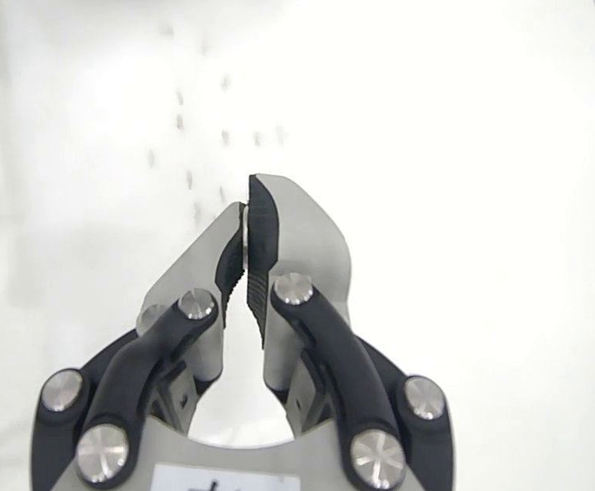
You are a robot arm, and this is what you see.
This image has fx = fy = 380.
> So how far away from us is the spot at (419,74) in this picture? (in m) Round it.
The distance between the lens and the spot at (419,74) is 0.23 m.
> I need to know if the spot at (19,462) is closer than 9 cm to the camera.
no
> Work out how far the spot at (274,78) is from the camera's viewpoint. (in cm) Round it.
The spot at (274,78) lies at roughly 20 cm from the camera.
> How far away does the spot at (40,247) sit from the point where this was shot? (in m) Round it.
The spot at (40,247) has a depth from the camera of 0.16 m.
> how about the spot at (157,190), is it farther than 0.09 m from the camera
yes
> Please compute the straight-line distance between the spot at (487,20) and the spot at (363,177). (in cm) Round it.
The vector from the spot at (487,20) to the spot at (363,177) has a length of 14 cm.
